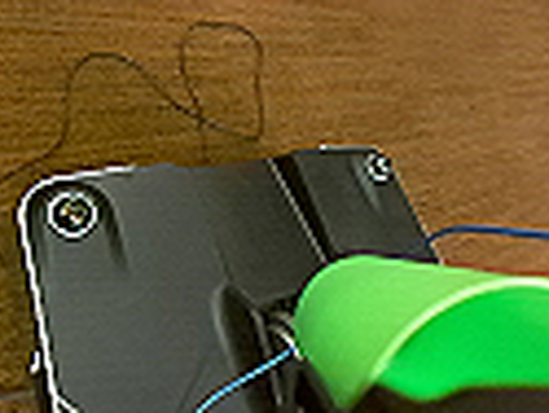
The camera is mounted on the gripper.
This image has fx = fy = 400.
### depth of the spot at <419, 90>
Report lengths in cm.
Looks like 115.3 centimeters.

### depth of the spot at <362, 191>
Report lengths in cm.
Looks like 73.4 centimeters.

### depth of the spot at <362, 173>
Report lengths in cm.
Looks like 75.3 centimeters.

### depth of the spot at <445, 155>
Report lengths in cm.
Looks like 114.7 centimeters.

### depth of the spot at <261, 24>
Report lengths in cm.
Looks like 99.1 centimeters.

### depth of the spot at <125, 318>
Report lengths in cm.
Looks like 44.9 centimeters.

